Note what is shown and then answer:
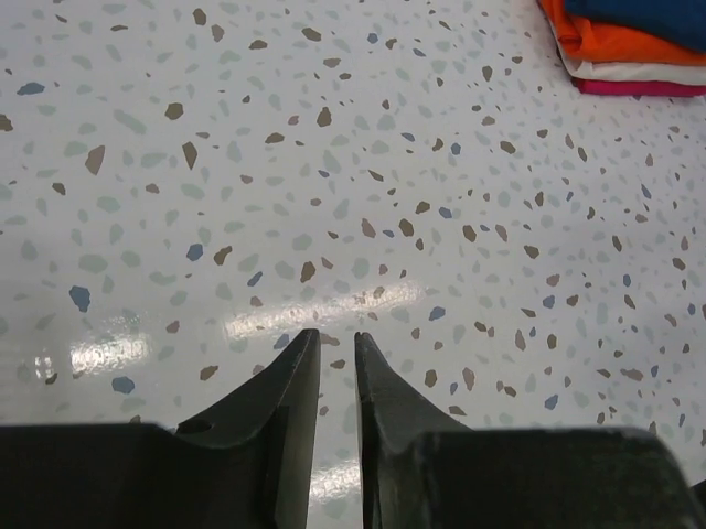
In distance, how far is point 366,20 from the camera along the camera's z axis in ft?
1.591

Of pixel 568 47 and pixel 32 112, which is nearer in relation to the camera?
pixel 32 112

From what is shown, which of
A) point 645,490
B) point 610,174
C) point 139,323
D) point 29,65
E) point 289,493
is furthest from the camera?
point 610,174

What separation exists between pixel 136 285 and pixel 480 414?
1.035 ft

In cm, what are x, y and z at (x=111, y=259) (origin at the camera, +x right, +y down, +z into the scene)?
(-19.4, -0.7, 33.4)

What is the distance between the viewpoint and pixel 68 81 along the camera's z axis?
1.189ft

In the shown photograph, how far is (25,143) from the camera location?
33.8 centimetres

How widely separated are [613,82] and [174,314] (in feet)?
1.992

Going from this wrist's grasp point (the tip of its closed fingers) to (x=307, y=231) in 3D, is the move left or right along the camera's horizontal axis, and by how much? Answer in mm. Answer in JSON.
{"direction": "left", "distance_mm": 40}

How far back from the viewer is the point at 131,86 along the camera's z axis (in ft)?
1.240

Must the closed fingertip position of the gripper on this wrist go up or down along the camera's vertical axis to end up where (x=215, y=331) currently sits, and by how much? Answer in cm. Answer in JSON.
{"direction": "down", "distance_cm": 2.6}

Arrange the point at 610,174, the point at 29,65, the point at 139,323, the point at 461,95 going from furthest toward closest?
the point at 610,174 → the point at 461,95 → the point at 29,65 → the point at 139,323

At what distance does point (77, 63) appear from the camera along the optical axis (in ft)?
1.211

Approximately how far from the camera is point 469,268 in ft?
1.422

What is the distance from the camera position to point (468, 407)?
391mm

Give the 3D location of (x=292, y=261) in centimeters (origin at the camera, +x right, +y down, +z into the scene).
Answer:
(-5.9, -0.6, 37.9)

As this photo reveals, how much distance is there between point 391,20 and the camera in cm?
49.6

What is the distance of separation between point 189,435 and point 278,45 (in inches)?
17.93

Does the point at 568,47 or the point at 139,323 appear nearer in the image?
the point at 139,323

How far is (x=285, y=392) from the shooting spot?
0.089m

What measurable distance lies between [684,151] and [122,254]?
0.713 meters

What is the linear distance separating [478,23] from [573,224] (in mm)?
281

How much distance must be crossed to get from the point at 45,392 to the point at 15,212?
0.139 metres

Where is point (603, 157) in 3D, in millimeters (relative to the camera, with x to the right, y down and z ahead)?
(312, -142, 544)

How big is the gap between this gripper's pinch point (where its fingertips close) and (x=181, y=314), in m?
0.233

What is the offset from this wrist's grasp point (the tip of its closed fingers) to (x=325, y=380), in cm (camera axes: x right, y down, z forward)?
(-2.0, 7.0, 21.1)

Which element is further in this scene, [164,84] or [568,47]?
[568,47]
